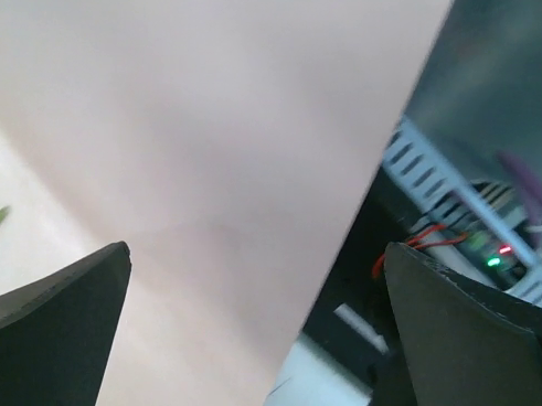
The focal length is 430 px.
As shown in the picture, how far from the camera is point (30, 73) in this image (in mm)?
258

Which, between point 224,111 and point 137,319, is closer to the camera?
point 224,111

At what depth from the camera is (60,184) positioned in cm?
28.1

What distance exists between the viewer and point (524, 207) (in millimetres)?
304

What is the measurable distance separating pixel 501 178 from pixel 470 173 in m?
0.022

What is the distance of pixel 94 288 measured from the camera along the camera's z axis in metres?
0.117

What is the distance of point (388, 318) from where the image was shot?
0.939 ft

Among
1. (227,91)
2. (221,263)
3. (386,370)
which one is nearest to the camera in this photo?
(386,370)

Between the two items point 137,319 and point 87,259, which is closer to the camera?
point 87,259

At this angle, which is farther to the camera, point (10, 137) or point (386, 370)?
point (10, 137)

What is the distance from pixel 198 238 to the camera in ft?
0.969

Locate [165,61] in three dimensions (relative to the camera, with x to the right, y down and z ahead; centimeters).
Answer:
(-6.4, -8.5, 25.8)

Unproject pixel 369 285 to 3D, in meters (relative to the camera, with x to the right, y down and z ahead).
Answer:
(0.070, 0.059, 0.311)

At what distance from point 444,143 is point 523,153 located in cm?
5.7

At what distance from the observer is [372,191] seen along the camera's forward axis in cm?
29.4

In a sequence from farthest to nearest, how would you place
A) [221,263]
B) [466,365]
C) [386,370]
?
[221,263]
[386,370]
[466,365]

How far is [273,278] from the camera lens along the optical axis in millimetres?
305

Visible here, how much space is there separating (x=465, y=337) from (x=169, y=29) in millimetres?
230

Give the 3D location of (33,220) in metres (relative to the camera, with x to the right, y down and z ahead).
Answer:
(-0.160, 0.012, 0.286)

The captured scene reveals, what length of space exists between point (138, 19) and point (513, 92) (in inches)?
9.37

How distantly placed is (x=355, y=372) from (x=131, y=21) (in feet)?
0.967

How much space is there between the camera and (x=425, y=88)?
276mm

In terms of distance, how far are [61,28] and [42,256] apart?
15.1 cm
